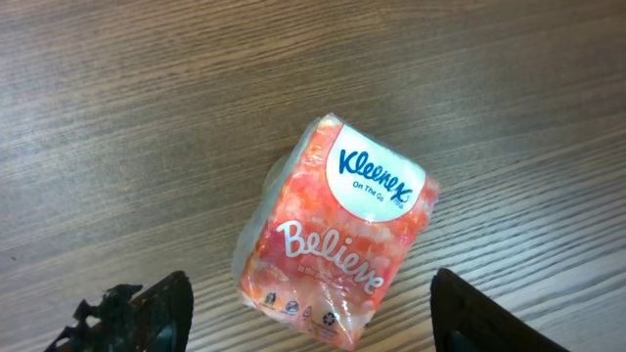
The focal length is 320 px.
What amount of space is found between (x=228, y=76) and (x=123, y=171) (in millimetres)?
89

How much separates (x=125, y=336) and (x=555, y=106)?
29.9 cm

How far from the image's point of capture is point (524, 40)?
230 mm

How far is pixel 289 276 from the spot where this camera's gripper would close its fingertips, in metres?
0.011

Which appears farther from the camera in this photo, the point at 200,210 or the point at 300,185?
the point at 200,210

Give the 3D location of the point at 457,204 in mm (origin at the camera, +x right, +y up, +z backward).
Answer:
(109, -21, -241)

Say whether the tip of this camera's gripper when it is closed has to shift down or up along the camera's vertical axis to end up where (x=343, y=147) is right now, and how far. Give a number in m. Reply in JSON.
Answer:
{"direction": "up", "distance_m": 0.043}

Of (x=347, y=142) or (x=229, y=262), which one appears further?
(x=229, y=262)

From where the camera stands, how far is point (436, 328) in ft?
0.301

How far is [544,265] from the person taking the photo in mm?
263

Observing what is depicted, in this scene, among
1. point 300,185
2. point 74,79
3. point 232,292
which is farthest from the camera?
point 232,292

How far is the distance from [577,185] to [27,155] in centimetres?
39.3

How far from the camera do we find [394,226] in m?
0.107

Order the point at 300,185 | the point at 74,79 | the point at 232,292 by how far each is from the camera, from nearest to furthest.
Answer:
the point at 300,185 → the point at 74,79 → the point at 232,292

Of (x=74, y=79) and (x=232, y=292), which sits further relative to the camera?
(x=232, y=292)

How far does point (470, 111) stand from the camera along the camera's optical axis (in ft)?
0.758

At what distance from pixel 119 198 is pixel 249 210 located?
0.270 feet

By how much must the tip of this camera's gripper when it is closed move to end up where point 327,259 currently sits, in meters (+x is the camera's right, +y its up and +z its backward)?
(0.005, 0.006, -0.009)

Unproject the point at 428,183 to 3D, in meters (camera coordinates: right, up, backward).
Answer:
(0.041, -0.002, -0.113)

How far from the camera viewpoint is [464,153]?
9.26 inches

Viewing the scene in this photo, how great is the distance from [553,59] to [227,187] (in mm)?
257

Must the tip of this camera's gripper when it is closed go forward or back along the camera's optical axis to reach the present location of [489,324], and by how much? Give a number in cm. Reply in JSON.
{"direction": "back", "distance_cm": 2.8}

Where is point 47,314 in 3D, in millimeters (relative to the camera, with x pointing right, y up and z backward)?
(-174, -90, -204)

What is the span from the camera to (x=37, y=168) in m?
0.191

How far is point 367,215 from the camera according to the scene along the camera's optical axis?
0.104 meters

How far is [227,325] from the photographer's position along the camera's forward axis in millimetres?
225

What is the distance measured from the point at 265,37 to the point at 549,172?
0.783 ft
